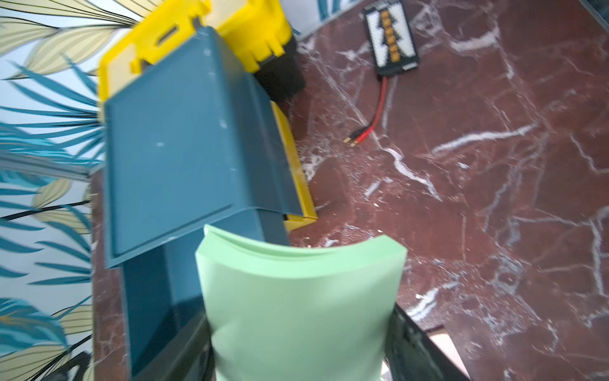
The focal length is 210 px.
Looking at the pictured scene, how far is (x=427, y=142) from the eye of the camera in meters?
0.35

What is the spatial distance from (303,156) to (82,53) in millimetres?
459

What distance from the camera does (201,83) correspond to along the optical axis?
0.23 meters

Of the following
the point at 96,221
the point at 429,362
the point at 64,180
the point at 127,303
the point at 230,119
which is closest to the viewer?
the point at 429,362

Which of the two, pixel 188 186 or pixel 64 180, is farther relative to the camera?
pixel 64 180

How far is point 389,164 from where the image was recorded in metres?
0.36

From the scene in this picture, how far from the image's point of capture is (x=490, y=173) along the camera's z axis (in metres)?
0.31

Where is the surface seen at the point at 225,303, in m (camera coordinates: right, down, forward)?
(-0.025, 0.037, 0.072)

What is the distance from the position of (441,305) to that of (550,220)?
0.577 ft

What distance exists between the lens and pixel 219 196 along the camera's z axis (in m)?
0.20

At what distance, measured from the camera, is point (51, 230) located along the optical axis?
0.60 metres

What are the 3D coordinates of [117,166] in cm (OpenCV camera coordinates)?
(-21.8, -2.3, 25.7)

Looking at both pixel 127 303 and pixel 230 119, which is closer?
pixel 230 119

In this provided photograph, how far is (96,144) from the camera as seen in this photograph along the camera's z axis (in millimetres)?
616

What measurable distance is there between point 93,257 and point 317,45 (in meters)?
0.78

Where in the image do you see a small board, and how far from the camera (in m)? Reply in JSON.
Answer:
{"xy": [391, 36], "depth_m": 0.379}

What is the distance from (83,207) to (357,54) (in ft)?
2.96

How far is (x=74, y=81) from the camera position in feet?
1.47
